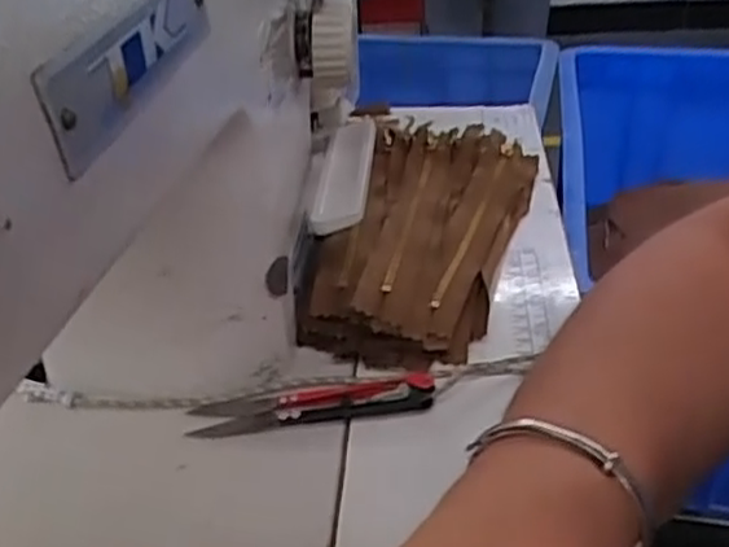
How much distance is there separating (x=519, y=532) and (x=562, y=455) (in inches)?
1.31

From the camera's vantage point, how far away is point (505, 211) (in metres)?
0.52

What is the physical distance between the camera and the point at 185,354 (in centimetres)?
38.0

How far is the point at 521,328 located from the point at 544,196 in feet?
0.45

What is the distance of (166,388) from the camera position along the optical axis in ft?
1.27

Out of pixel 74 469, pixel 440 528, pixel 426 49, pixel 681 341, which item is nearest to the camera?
pixel 440 528

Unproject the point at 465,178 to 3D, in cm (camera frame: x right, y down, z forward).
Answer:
(6.1, -5.8, 53.2)

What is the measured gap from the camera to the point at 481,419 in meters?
0.38

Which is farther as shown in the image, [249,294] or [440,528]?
[249,294]

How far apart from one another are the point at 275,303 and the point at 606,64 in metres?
0.69

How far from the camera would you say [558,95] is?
909 mm

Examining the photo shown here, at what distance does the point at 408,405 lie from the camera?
37.7 centimetres

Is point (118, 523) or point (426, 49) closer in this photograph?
point (118, 523)

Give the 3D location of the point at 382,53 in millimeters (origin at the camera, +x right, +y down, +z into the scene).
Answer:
(21, -261, 1041)

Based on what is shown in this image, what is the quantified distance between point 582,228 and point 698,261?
11.24 inches

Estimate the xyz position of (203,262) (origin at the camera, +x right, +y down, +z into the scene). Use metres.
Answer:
(-0.066, -0.005, 0.355)

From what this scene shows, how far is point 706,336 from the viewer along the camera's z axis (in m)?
0.32

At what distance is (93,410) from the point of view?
0.38 meters

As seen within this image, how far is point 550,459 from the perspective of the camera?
27.0cm

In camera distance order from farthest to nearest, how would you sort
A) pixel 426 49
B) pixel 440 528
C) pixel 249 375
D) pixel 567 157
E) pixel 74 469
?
1. pixel 426 49
2. pixel 567 157
3. pixel 249 375
4. pixel 74 469
5. pixel 440 528

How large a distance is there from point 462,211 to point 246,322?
174 millimetres

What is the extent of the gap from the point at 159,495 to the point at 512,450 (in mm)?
149

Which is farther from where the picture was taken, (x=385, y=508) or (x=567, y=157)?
(x=567, y=157)
